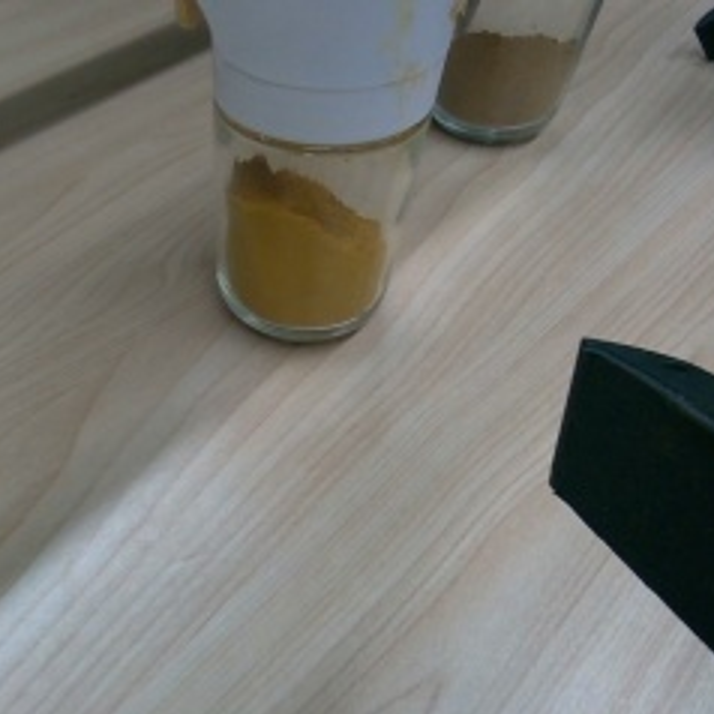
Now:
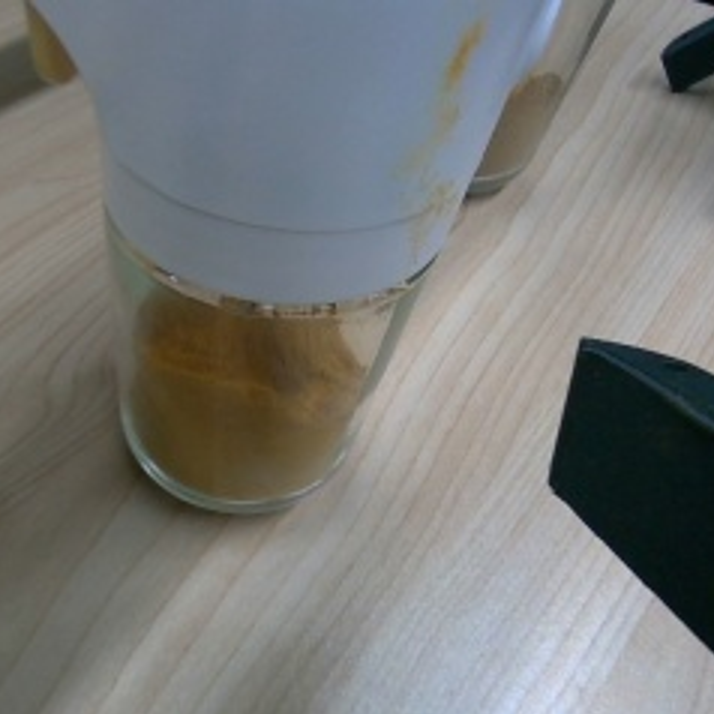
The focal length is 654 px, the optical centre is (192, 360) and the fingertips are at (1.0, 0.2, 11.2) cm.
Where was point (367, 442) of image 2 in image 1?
[401, 307]
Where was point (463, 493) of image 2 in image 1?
[473, 343]
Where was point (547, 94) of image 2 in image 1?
[563, 53]
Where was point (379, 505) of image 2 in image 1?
[406, 346]
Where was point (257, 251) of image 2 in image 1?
[300, 107]
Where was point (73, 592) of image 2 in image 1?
[179, 390]
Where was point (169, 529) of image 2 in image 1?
[250, 354]
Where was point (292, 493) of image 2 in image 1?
[338, 324]
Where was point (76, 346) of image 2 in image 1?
[185, 243]
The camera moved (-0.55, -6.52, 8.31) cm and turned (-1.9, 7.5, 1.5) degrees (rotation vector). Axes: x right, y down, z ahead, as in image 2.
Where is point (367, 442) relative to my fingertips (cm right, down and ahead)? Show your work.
Same point in image 1: (401, 307)
Lens distortion: small
Without the rotation = (401, 307) rotated by (1.9, -7.5, -1.5) degrees = (309, 283)
Shift in y = 283 - 442 = -159 px
Pixels from centre = 283 - 360 = -77 px
Depth = (focal length · move down - pixels from centre · move ahead) / shift = (654 · (-6.52) - (-77) · 8.31) / (-159) = (-4264.08 - (-639.87)) / (-159) = -3624.21 / (-159) = 22.8 cm
Right of the camera = (x - centre x) · depth / focal length = (367 - 192) · 22.8 / 654 = 6.1 cm
Down from the camera = (y - centre y) · depth / focal length = (442 - 360) · 22.8 / 654 = 2.9 cm
Offset = (right, down, depth) - fingertips = (6.1, 2.9, 22.8) - (1.0, 0.2, 11.2) = (5.1, 2.7, 11.6) cm
Between the fingers? no
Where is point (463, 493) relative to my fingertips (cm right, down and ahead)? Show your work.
Same point in image 1: (473, 343)
Lens distortion: small
Without the rotation = (473, 343) rotated by (1.9, -7.5, -1.5) degrees = (376, 317)
Shift in y = 317 - 493 = -176 px
Pixels from centre = 317 - 360 = -43 px
Depth = (focal length · move down - pixels from centre · move ahead) / shift = (654 · (-6.52) - (-43) · 8.31) / (-176) = (-4264.08 - (-357.33)) / (-176) = -3906.75 / (-176) = 22.2 cm
Right of the camera = (x - centre x) · depth / focal length = (463 - 192) · 22.2 / 654 = 9.2 cm
Down from the camera = (y - centre y) · depth / focal length = (493 - 360) · 22.2 / 654 = 4.5 cm
Offset = (right, down, depth) - fingertips = (9.2, 4.5, 22.2) - (1.0, 0.2, 11.2) = (8.2, 4.3, 11.0) cm
Between the fingers? no
